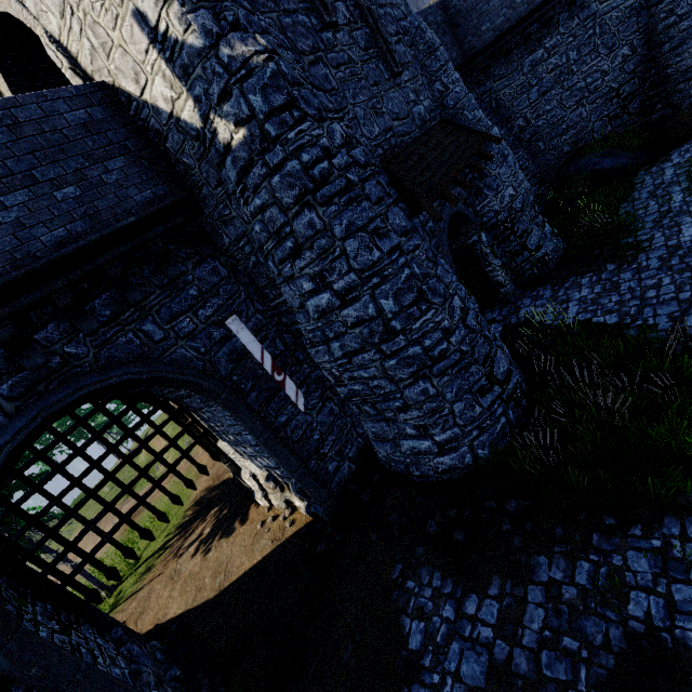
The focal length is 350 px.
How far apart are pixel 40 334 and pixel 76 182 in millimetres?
2885

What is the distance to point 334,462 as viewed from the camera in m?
9.98

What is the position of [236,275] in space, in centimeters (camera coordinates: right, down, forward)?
(-282, -182, 889)

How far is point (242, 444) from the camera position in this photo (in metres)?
10.1

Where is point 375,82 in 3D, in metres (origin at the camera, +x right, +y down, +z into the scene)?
(0.77, -6.84, 8.99)

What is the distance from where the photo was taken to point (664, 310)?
27.4 feet

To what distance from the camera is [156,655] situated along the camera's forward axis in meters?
8.88

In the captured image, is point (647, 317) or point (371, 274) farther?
point (647, 317)

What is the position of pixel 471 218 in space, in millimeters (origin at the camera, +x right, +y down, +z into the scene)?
(4181, -4217, 11484)

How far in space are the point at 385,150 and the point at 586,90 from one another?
15349 millimetres

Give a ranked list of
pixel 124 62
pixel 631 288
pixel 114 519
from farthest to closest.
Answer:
1. pixel 114 519
2. pixel 631 288
3. pixel 124 62

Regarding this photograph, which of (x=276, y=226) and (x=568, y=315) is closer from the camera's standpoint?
(x=276, y=226)

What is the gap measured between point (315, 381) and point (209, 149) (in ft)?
20.1

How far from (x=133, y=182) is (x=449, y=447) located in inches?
350

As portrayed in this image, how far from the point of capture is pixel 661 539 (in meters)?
5.13

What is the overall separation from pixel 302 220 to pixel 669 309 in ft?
29.1

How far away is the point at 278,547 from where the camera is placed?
33.6 ft

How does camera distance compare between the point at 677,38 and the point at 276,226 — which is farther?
the point at 677,38

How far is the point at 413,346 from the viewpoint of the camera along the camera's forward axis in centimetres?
706

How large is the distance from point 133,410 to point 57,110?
22.2 ft

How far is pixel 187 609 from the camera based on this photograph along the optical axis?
1043 centimetres

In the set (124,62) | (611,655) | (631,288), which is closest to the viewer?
(611,655)

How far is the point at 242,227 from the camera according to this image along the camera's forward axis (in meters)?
7.91
